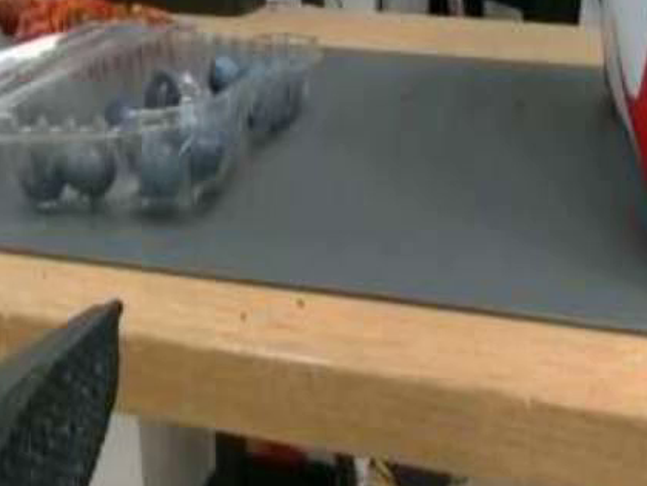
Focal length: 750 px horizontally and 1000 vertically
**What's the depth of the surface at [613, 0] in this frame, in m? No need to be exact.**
about 0.35 m

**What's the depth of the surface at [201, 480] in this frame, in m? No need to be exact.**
about 1.34 m

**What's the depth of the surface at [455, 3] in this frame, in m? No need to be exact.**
about 2.65 m

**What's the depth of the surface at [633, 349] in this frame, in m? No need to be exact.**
about 0.22 m

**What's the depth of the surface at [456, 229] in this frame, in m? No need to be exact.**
about 0.29 m

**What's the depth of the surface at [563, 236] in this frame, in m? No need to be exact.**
about 0.28 m

